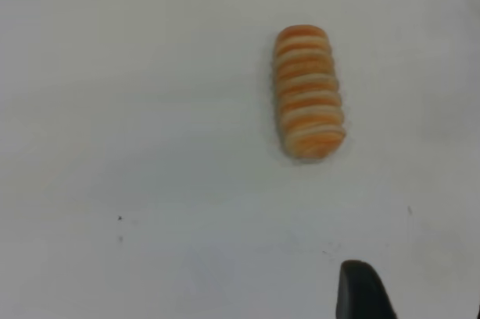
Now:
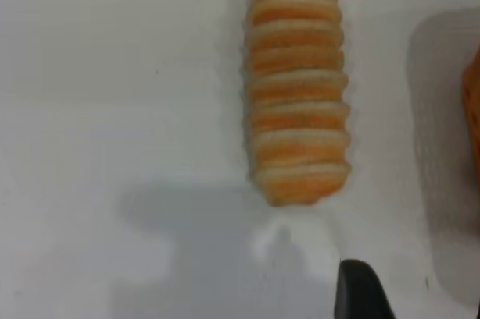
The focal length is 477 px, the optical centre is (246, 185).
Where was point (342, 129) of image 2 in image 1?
[338, 107]
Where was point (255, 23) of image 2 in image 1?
[278, 55]
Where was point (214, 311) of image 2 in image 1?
[263, 231]
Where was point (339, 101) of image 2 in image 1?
[335, 92]
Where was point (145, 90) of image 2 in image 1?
[211, 100]
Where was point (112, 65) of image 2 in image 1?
[190, 88]
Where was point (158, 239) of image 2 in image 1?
[223, 187]
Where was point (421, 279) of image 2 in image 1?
[406, 208]
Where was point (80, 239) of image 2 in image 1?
[173, 188]
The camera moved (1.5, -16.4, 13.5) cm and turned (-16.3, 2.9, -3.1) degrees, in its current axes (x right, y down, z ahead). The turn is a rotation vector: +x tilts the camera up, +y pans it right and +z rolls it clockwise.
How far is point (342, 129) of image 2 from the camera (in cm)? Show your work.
Same point in image 1: (338, 107)
Lens distortion: small
Without the rotation = (338, 107) rotated by (16.3, -2.9, 3.1) degrees = (329, -37)
Parallax in y = -37 - 129 = -166 px
Pixels from centre = -37 - 185 = -222 px
Depth = (focal length * move down - pixels from centre * move ahead) / parallax = (477 * (-16.4) - (-222) * 13.5) / (-166) = (-7822.8 - (-2997)) / (-166) = -4825.8 / (-166) = 29.1 cm
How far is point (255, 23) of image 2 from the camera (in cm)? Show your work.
Same point in image 1: (278, 55)
Lens distortion: small
Without the rotation = (278, 55) rotated by (16.3, -2.9, 3.1) degrees = (268, -106)
Parallax in y = -106 - 23 = -129 px
Pixels from centre = -106 - 185 = -291 px
Depth = (focal length * move down - pixels from centre * move ahead) / parallax = (477 * (-16.4) - (-291) * 13.5) / (-129) = (-7822.8 - (-3928.5)) / (-129) = -3894.3 / (-129) = 30.2 cm
